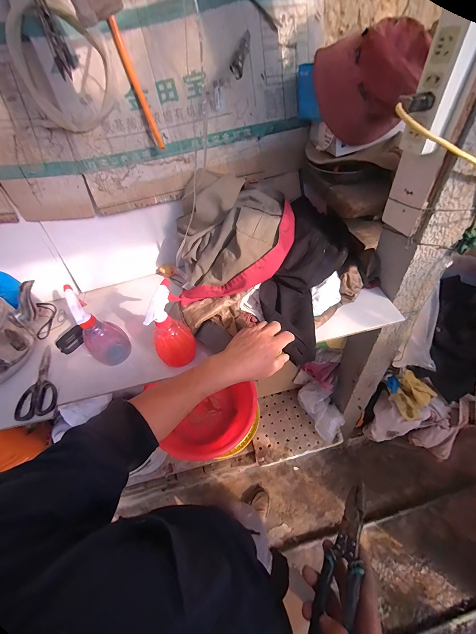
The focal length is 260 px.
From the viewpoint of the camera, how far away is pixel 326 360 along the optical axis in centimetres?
99.0

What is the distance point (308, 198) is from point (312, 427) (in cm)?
92.0

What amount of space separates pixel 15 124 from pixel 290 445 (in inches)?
51.93

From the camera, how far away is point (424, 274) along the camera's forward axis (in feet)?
1.828

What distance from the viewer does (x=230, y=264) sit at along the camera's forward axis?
0.575 metres

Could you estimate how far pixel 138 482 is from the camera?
1099 millimetres

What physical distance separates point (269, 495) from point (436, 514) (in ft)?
2.406

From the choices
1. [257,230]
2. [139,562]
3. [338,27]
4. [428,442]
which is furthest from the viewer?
[428,442]

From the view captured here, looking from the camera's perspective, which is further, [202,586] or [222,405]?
[222,405]

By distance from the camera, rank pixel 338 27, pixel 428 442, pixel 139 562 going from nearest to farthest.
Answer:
pixel 139 562, pixel 338 27, pixel 428 442

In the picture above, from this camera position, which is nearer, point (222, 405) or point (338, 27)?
point (338, 27)

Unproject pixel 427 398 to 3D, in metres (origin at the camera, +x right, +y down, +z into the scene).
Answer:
(0.631, 0.271, 0.852)

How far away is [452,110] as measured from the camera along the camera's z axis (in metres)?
0.373

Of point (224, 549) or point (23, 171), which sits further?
point (23, 171)

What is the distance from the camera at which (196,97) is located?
1.931ft

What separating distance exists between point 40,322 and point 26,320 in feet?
0.193

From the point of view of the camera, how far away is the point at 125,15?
51.2 centimetres

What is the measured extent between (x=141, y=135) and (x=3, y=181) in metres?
0.342

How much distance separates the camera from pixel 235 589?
0.293 m

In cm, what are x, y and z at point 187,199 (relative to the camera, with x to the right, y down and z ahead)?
(-12.7, -29.6, 64.0)

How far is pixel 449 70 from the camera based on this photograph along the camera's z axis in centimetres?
34.3

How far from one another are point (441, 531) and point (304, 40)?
5.911 ft

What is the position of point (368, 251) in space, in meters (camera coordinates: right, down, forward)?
(0.325, -0.163, 0.637)
